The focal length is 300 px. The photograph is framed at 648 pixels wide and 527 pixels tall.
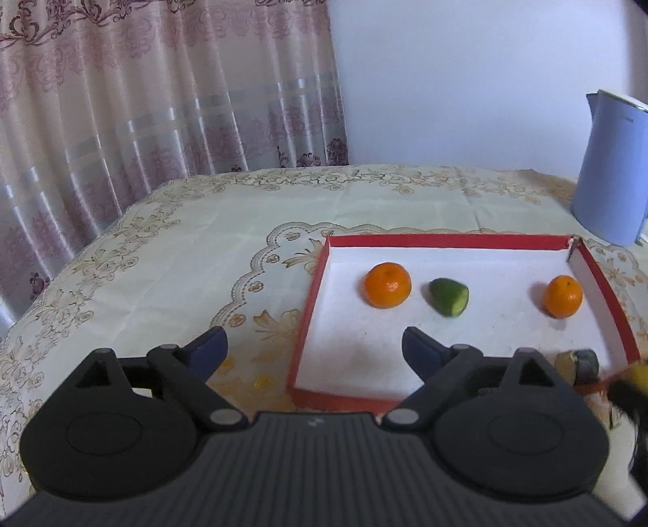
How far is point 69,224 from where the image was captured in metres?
0.569

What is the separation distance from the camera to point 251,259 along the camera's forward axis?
38.1cm

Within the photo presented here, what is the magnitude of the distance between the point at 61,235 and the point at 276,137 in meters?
0.825

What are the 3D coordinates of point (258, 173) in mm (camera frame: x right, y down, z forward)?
(-125, -184, 638)

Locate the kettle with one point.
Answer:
(612, 170)

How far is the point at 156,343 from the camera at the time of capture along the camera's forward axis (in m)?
0.279

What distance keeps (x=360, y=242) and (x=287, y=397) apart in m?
0.184

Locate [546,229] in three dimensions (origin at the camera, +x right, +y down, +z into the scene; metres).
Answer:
(0.343, -0.041, 0.351)

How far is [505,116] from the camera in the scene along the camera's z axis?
0.833 meters

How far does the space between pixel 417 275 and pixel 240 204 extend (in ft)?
1.103

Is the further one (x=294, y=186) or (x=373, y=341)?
(x=294, y=186)

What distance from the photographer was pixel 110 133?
0.630m

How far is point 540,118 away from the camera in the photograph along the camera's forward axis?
76.0cm

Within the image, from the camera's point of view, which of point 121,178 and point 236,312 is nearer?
point 236,312

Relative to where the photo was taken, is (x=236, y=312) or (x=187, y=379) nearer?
(x=187, y=379)

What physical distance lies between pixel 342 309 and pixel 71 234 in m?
0.715

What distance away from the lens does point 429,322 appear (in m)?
0.259

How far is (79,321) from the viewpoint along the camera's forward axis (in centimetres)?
31.4
